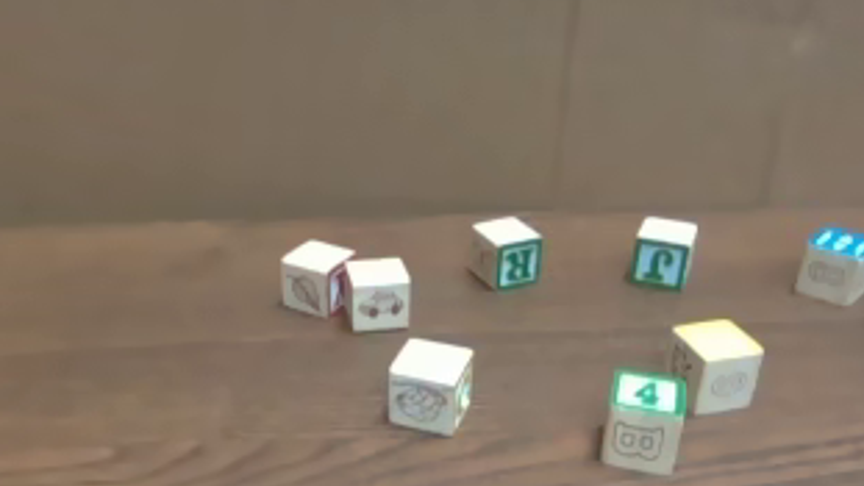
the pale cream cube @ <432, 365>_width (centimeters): 3
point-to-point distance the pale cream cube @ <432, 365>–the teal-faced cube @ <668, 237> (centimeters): 20
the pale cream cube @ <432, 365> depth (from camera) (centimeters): 40
